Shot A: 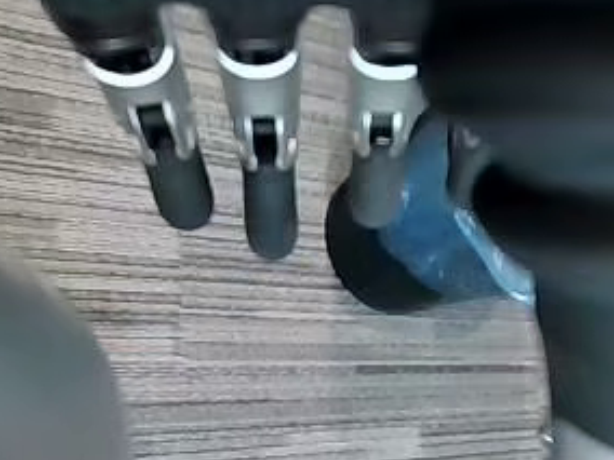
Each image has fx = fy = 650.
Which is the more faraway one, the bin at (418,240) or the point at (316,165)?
The point at (316,165) sits farther back.
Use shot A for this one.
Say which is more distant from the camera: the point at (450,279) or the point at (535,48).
I'd go with the point at (450,279).
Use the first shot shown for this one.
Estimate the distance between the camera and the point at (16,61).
It's 24.1 in away.
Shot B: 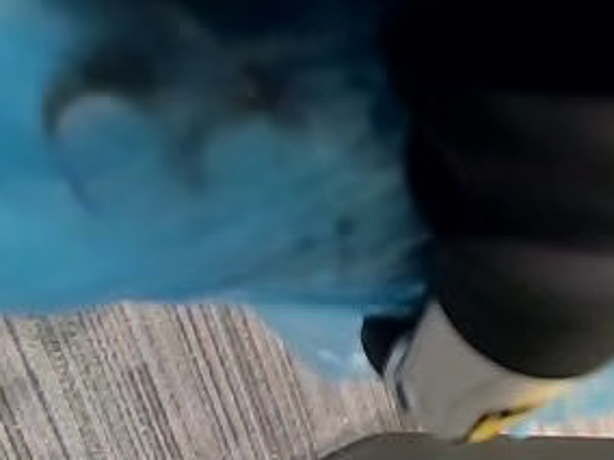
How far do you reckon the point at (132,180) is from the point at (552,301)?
Estimated: 2.2 in.
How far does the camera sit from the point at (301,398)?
About 28.1 in from the camera.
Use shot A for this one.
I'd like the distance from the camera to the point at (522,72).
Around 2.0 in.
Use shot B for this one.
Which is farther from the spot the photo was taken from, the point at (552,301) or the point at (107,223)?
The point at (107,223) is more distant.
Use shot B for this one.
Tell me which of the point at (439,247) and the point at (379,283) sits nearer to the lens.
That's the point at (439,247).
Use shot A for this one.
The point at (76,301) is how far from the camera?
About 22.8 in from the camera.
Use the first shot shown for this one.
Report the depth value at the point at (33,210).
The point at (33,210) sits about 23.0 in away.
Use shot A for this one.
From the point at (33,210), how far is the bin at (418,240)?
Close to 13.3 in.
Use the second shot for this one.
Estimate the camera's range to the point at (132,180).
Close to 3.6 in.
